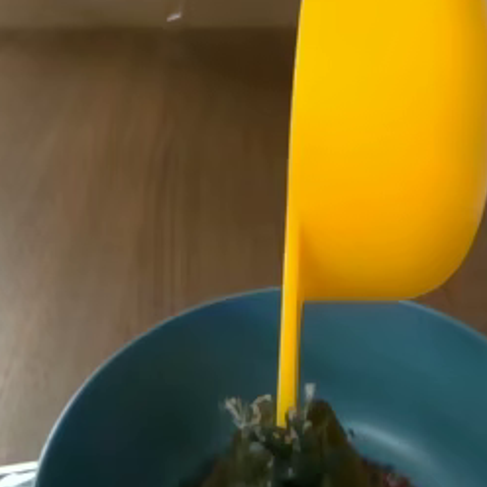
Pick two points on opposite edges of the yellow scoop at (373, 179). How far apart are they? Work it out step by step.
Real span ≈ 3.1 cm
Edge pixels: (289, 173), (485, 187)
Span in the image = √((485 - 289)² + (187 - 173)²) = 196 px
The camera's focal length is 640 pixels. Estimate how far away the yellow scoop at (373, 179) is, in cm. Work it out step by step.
Depth = focal length · real span / span in the image = 640 · 3.1 / 196 = 10.1 cm
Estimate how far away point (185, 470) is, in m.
0.252
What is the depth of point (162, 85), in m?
0.724
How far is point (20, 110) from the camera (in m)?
0.650
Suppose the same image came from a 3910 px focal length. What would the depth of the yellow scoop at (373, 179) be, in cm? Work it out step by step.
Depth = focal length · real span / span in the image = 3910 · 3.1 / 196 = 61.8 cm
